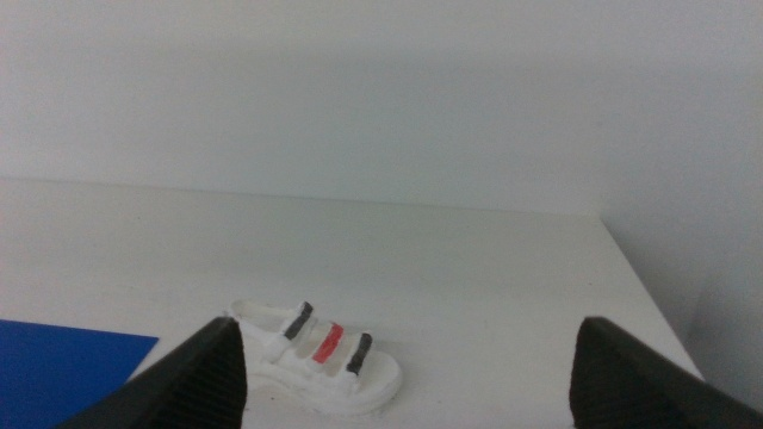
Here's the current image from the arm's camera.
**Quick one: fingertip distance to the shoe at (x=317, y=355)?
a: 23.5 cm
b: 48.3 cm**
a

